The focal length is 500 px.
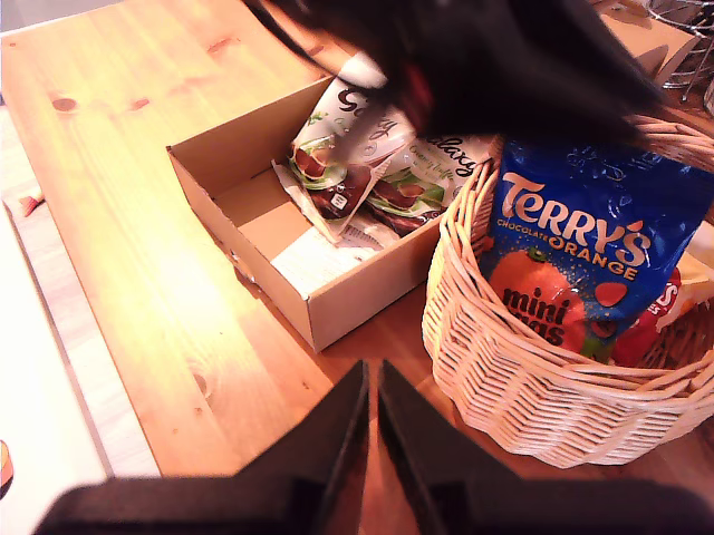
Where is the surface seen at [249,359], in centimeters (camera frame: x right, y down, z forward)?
(-8.2, 6.4, 36.1)

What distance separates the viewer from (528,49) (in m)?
0.182

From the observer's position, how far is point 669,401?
0.220 meters

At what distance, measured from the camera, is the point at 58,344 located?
1.208ft

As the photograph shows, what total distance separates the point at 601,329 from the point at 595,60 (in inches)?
5.92

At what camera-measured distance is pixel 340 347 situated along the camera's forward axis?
1.202ft

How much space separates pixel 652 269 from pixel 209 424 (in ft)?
0.911

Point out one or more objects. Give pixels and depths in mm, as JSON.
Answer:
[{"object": "desk", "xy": [167, 279], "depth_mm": 406}]

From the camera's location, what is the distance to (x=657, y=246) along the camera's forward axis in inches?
9.96

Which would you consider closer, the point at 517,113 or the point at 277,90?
the point at 517,113

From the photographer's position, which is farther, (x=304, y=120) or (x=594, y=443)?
(x=304, y=120)

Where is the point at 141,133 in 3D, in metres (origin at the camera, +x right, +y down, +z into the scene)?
(-0.231, -0.142, 0.525)

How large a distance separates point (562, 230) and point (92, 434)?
0.316 meters

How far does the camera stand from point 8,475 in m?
0.303

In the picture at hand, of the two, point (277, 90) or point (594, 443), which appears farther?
point (277, 90)

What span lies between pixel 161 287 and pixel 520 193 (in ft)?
0.920

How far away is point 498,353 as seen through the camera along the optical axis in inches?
9.91

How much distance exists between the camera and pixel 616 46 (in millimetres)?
196
